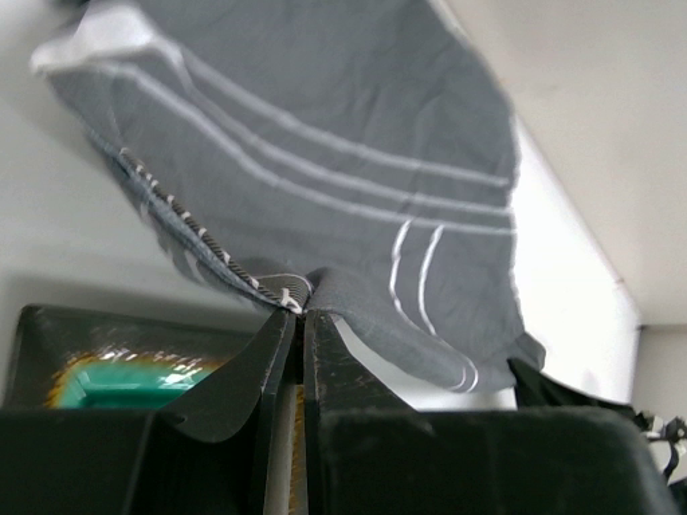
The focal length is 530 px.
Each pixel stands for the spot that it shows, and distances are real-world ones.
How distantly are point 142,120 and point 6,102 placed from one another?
0.069 metres

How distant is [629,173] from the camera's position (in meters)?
0.676

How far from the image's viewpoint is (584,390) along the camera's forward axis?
734 millimetres

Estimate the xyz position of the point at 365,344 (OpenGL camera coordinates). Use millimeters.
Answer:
(17, -68, -412)

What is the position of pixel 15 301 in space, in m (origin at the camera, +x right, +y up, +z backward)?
(-0.169, -0.022, -0.260)

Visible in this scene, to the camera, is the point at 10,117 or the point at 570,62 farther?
the point at 570,62

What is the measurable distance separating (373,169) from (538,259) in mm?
339

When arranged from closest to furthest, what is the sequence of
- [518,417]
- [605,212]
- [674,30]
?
[518,417] < [674,30] < [605,212]

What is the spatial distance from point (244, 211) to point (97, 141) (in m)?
0.096

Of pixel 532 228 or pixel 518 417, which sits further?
pixel 532 228

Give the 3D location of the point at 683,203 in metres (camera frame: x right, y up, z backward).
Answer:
(0.435, 0.069, -0.686)

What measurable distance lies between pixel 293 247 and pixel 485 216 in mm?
255

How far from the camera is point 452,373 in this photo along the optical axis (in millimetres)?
479

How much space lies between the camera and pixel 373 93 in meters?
0.436

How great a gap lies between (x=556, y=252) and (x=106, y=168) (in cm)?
59.2

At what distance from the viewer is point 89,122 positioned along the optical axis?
0.278 meters

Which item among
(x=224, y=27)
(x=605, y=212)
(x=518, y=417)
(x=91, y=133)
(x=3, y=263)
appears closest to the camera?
(x=518, y=417)

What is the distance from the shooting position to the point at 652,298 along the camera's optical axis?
0.872 meters

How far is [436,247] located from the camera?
1.586 feet

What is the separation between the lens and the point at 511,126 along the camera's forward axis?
57.0cm

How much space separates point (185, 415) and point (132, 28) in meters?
0.284

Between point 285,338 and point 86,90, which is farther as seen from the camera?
point 86,90

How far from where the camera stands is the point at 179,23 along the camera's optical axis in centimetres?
31.5
